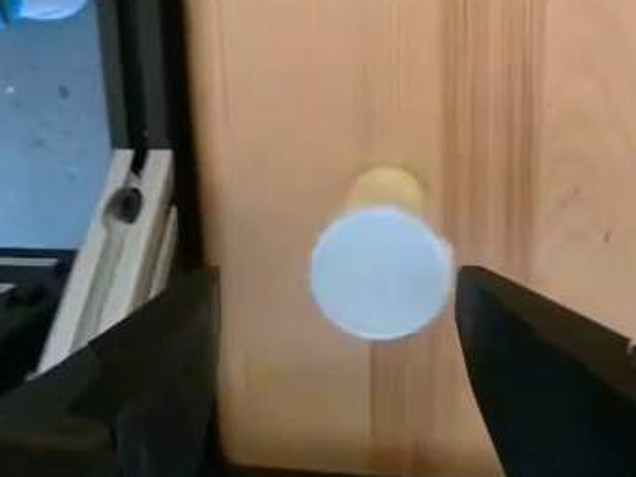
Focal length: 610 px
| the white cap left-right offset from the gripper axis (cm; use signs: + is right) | +0.5 |
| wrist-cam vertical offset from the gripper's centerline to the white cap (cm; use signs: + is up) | +0.2 |
